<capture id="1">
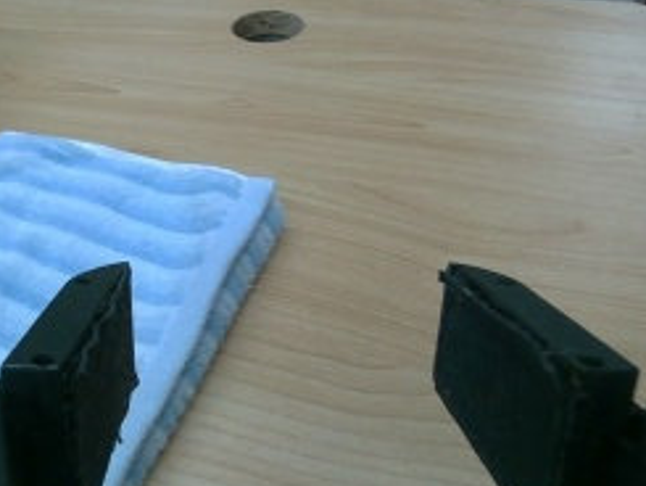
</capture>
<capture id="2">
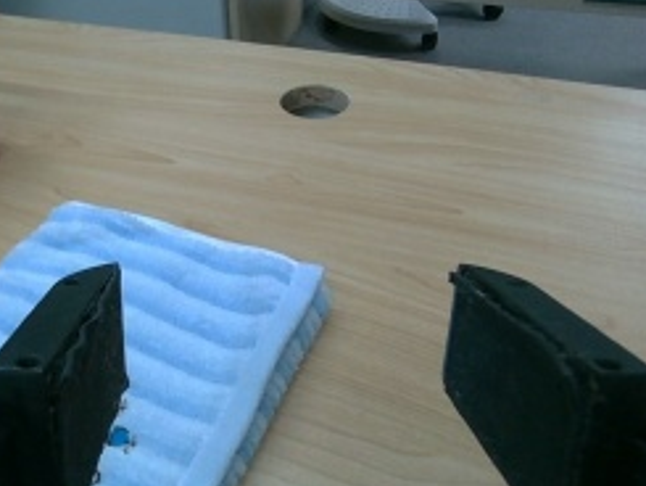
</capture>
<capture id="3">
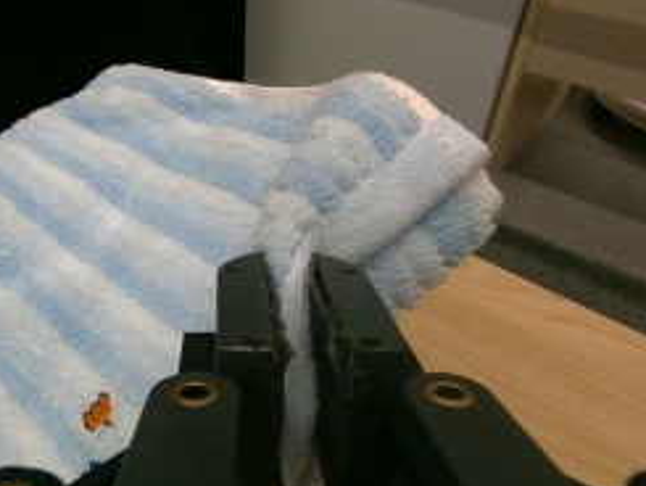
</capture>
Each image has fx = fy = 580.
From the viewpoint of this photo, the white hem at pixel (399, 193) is 0.12 m away.
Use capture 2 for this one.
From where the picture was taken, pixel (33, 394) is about 0.06 m away.
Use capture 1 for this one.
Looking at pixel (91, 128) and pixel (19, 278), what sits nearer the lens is pixel (19, 278).
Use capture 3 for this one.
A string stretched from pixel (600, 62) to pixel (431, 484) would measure 1.31 m.
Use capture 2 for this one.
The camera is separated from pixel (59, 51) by 0.48 m.
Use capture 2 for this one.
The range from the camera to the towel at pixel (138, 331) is 0.24 m.
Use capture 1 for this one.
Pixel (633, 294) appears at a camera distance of 0.23 m.
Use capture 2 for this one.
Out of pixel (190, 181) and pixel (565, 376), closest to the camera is pixel (565, 376).
